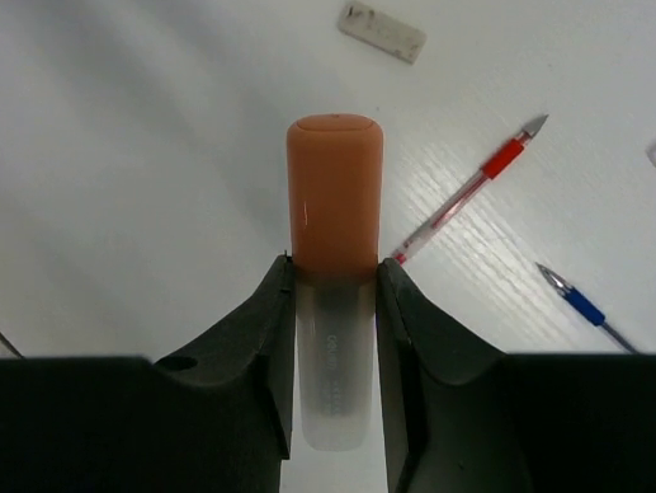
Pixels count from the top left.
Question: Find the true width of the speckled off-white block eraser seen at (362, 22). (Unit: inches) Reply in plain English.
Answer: Looks like 0.8 inches.

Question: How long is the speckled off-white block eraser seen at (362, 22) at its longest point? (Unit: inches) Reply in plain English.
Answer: Somewhere around 2.2 inches.

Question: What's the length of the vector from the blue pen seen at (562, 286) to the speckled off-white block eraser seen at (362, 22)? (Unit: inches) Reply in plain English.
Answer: That's roughly 8.6 inches.

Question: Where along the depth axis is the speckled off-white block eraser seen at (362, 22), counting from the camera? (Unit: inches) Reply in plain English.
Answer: Looks like 12.6 inches.

